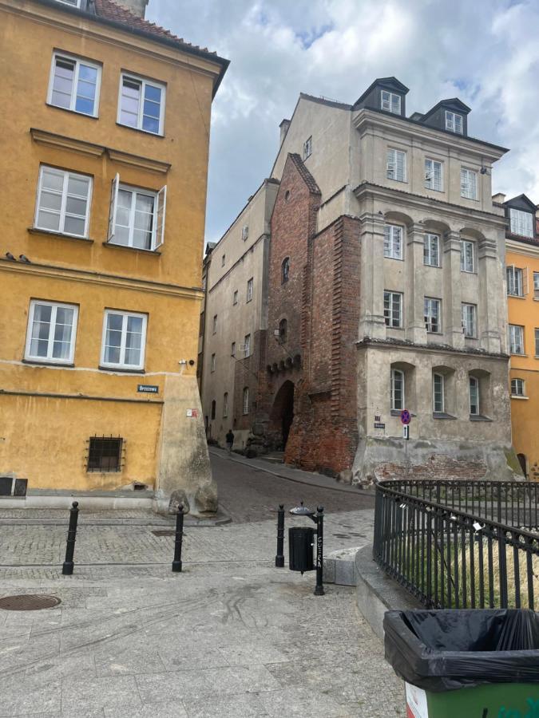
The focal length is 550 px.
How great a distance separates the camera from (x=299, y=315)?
90.0 ft

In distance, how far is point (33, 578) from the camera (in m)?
7.58

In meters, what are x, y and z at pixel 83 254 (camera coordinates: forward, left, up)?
(13.91, 4.70, 2.63)

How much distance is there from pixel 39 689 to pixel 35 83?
14.3m

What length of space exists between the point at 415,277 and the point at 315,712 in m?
21.5

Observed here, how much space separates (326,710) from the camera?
13.2 ft

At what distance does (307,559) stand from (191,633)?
97.2 inches

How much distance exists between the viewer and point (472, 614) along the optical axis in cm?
302

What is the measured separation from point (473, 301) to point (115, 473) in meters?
18.5

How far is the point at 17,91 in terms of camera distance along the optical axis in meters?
13.8

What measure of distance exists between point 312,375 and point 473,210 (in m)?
10.5

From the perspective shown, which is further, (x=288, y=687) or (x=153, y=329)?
(x=153, y=329)

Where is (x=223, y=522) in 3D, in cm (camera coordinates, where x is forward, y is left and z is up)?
(1317, 109, -390)

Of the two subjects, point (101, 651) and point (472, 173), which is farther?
point (472, 173)

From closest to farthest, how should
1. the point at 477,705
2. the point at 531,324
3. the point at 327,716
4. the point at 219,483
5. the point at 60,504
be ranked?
the point at 477,705, the point at 327,716, the point at 60,504, the point at 219,483, the point at 531,324

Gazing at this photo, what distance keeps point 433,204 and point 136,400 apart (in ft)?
55.2

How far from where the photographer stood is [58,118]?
14.1 metres

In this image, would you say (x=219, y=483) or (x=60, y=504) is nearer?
(x=60, y=504)

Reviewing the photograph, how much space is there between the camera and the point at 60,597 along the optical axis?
22.0 feet

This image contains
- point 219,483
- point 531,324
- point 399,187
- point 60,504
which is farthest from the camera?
point 531,324

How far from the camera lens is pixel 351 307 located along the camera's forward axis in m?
22.9

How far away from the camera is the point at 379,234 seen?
2336cm

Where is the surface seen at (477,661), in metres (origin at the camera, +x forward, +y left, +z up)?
(2.39, -0.90, -1.31)
